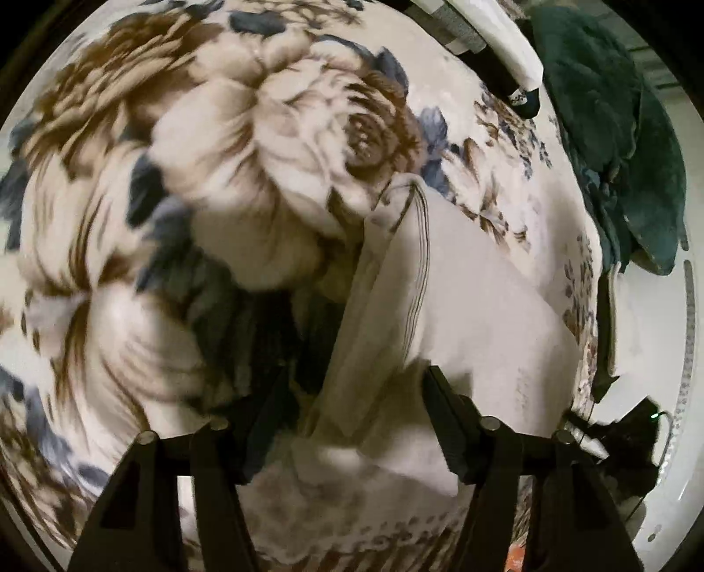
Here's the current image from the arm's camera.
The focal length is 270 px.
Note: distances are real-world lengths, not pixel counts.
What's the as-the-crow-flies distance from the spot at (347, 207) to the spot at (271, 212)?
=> My estimate is 4.6 centimeters.
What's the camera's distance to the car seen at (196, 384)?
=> The camera can't see the car from here.
